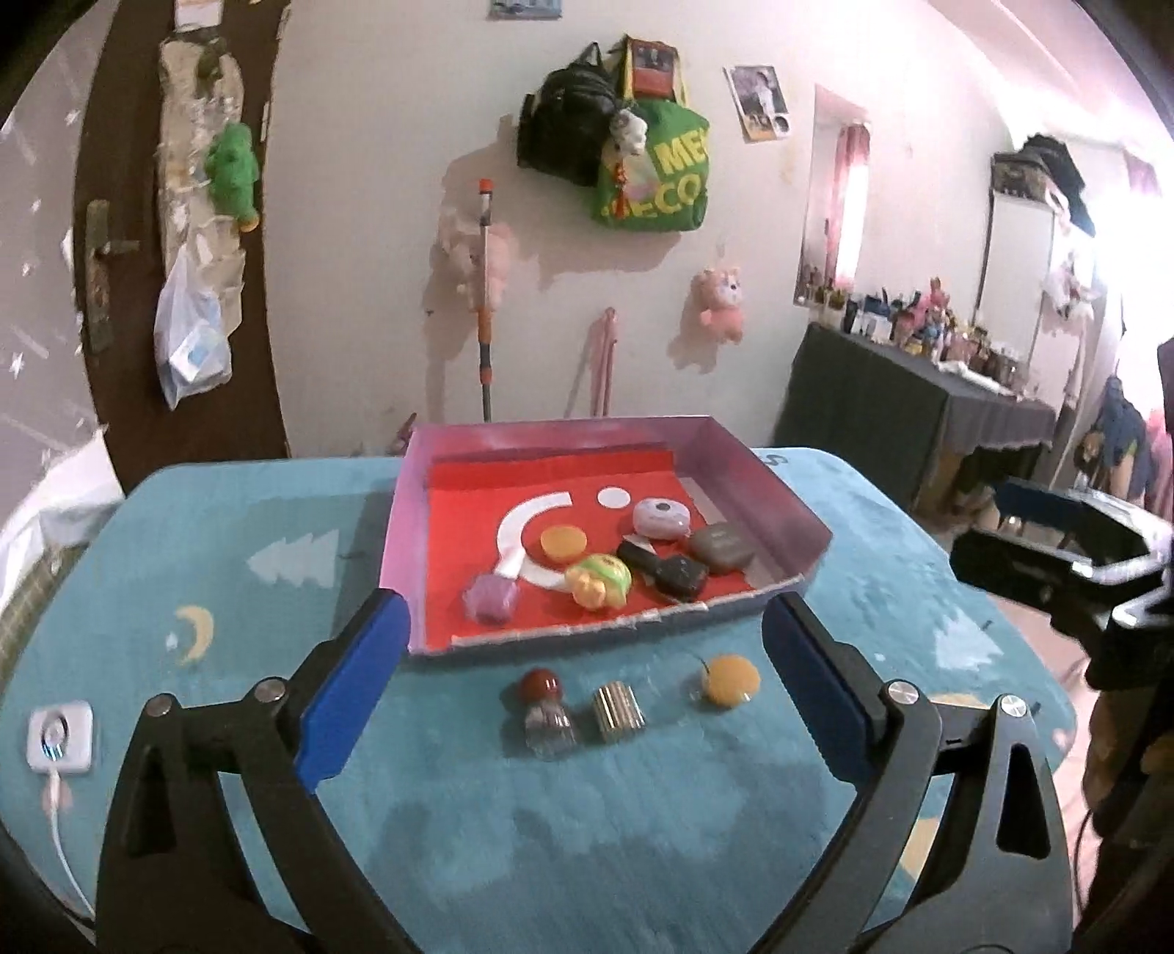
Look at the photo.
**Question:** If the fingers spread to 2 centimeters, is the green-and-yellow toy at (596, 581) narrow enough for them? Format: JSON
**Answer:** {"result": false}

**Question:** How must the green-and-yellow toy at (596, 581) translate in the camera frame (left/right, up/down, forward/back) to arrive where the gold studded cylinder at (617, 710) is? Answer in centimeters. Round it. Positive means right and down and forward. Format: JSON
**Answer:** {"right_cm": 1, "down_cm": 6, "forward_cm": -8}

